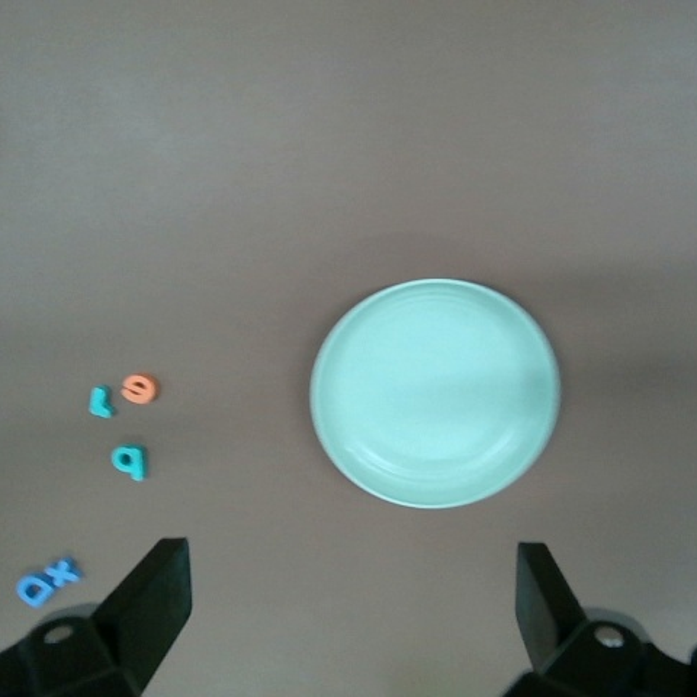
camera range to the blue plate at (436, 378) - 0.47 m.
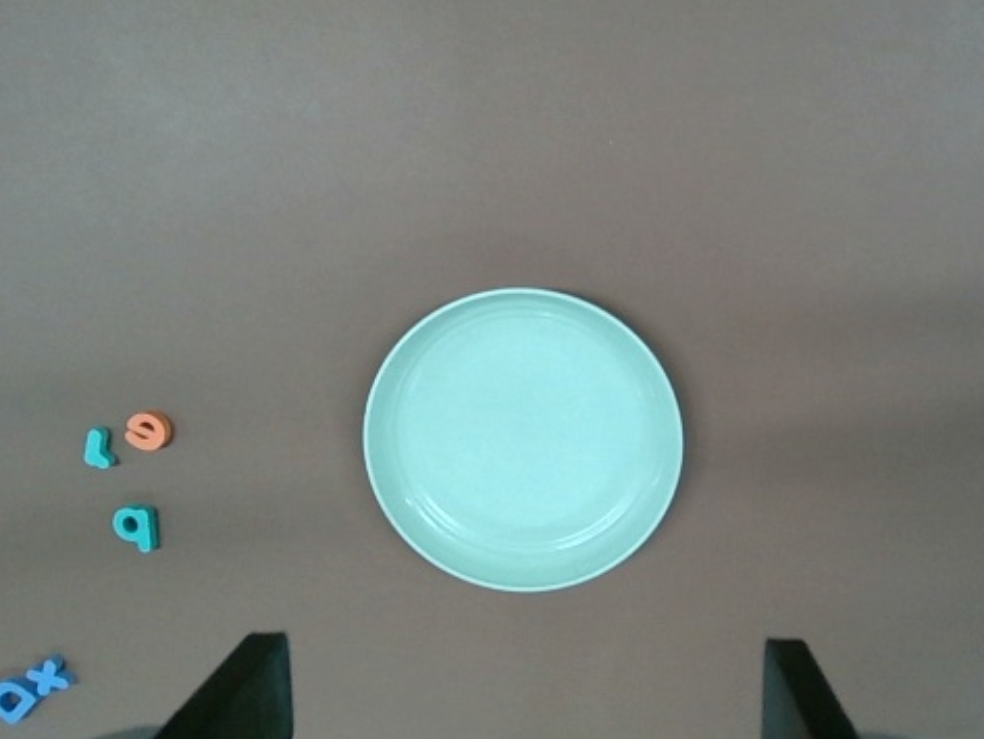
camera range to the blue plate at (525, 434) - 0.52 m.
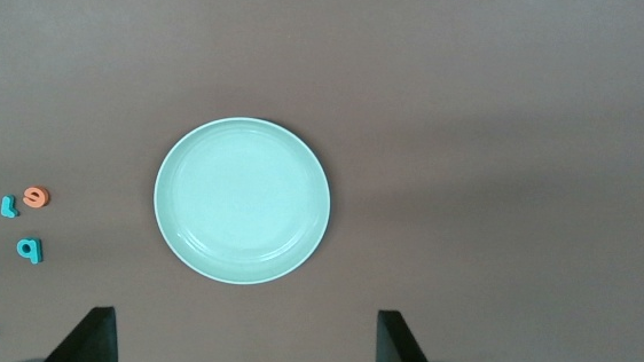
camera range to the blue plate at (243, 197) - 0.52 m.
